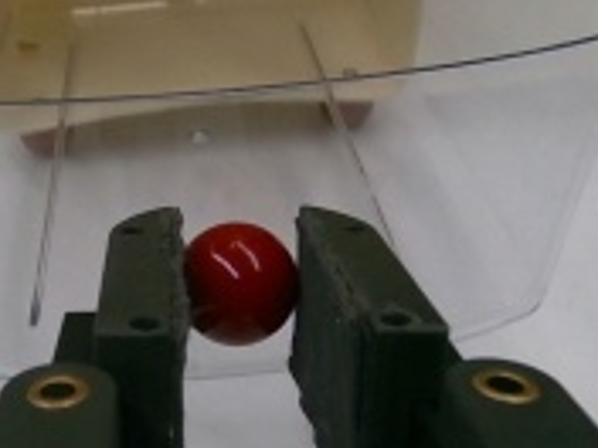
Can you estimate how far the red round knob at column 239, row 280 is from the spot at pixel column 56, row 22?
234 millimetres

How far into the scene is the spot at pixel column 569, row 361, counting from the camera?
174 millimetres

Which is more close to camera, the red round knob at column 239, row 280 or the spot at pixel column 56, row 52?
The red round knob at column 239, row 280

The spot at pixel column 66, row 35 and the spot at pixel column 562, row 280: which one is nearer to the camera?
The spot at pixel column 562, row 280

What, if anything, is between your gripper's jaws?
A shiny red ball-shaped object is held between the jaws.

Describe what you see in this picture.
Two dark gripper jaws close around a glossy red ball-shaped object, with a clear plastic sheet or panel, thin metal rods and a cream-coloured object on a whitish surface behind them.

